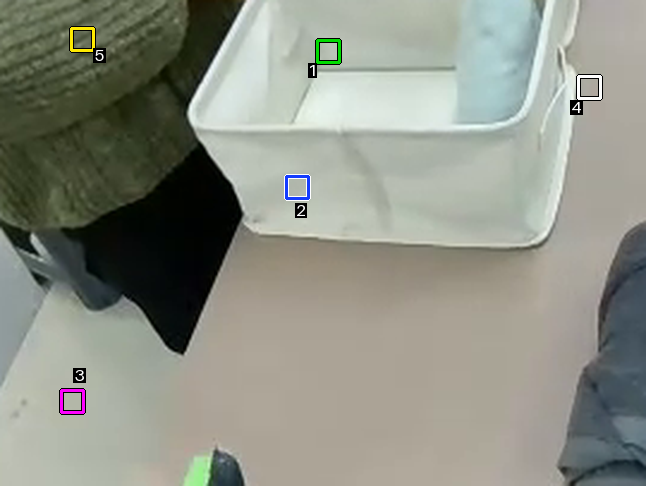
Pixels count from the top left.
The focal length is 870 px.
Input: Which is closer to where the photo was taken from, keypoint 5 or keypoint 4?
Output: keypoint 5
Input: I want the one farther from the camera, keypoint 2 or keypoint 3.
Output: keypoint 3
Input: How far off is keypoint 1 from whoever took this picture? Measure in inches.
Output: about 34.0 in
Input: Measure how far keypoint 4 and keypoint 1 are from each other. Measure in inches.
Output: about 10.4 in
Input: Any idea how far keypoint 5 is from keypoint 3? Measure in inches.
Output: about 56.1 in
